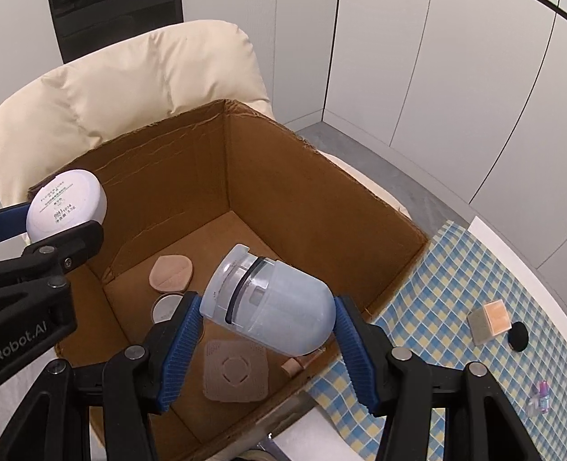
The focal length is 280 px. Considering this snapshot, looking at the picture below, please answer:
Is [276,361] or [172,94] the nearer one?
[276,361]

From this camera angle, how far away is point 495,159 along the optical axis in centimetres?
83.8

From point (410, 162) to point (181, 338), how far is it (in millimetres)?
1333

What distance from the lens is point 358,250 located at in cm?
29.3

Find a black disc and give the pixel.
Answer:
(517, 336)

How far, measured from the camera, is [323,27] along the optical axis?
1.035 metres

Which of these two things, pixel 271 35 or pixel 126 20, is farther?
pixel 271 35

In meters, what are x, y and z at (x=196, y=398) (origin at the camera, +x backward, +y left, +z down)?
(-0.300, 0.109, 0.218)

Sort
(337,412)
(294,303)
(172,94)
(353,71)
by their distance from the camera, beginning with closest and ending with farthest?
1. (294,303)
2. (337,412)
3. (172,94)
4. (353,71)

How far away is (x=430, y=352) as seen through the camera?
0.329 meters

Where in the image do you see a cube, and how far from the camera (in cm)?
(492, 320), 31.1 cm

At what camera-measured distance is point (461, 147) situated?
937mm

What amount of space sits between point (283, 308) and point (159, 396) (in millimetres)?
59

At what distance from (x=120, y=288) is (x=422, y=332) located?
461mm

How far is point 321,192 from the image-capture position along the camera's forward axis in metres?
0.298

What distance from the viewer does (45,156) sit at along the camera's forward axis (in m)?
0.302

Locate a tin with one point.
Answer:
(165, 306)

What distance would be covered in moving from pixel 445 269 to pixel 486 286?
3.78 inches

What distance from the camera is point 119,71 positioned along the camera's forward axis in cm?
34.3

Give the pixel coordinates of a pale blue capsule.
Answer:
(276, 309)

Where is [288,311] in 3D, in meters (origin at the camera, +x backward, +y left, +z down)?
(-0.106, -0.002, 0.032)

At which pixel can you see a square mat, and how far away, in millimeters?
(234, 371), 323 millimeters
